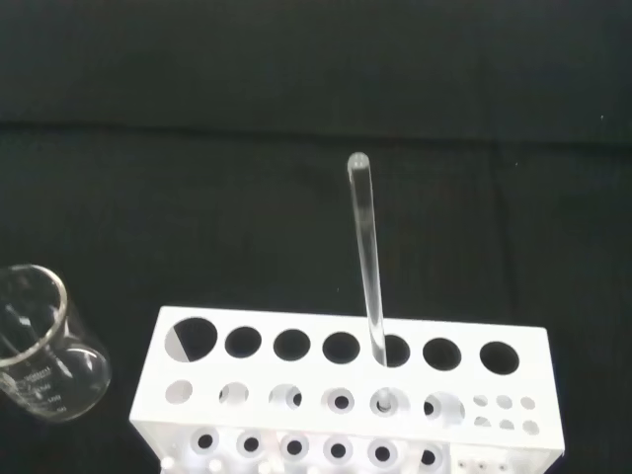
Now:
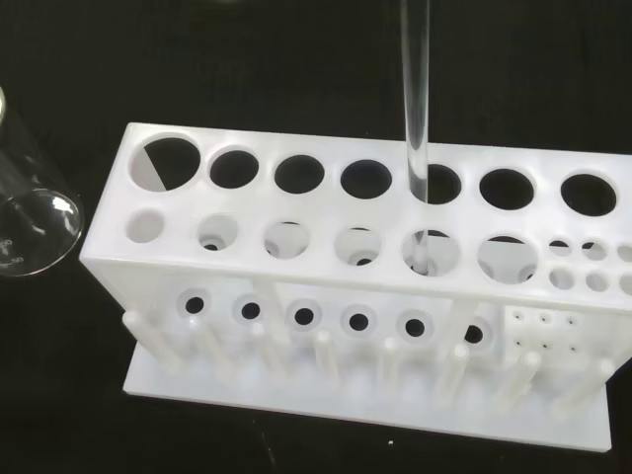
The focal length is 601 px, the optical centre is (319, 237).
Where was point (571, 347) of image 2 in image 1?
[500, 466]
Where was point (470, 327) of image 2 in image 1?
[425, 451]
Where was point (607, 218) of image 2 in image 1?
[512, 377]
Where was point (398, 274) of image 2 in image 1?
[369, 423]
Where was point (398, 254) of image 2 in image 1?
[367, 407]
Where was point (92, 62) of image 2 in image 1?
[113, 232]
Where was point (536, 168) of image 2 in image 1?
[462, 338]
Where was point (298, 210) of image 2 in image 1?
[292, 374]
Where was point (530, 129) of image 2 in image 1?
[464, 284]
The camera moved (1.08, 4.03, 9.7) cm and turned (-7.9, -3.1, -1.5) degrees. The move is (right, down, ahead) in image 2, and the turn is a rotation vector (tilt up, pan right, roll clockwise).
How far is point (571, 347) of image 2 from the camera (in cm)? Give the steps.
Same point in image 1: (500, 466)
Lens distortion: small
Corrected for the turn = (500, 466) rotated by (7.9, 3.1, 1.5) degrees = (523, 383)
Parallax in x = 523 - 571 = -48 px
Pixels from centre = 523 - 319 = 204 px
Depth = (focal length * move right - pixels from centre * move ahead) / parallax = (601 * 1.08 - 204 * 9.7) / (-48) = (649.08 - 1978.8) / (-48) = -1329.72 / (-48) = 27.7 cm
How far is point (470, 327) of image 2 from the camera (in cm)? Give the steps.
Same point in image 1: (425, 451)
Lens distortion: small
Corrected for the turn = (425, 451) rotated by (7.9, 3.1, 1.5) degrees = (450, 366)
Parallax in y = 366 - 327 = 39 px
Pixels from centre = 366 - 237 = 129 px
Depth = (focal length * move down - pixels from centre * move ahead) / parallax = (601 * 4.03 - 129 * 9.7) / 39 = (2422.03 - 1251.3) / 39 = 1170.73 / 39 = 30.0 cm
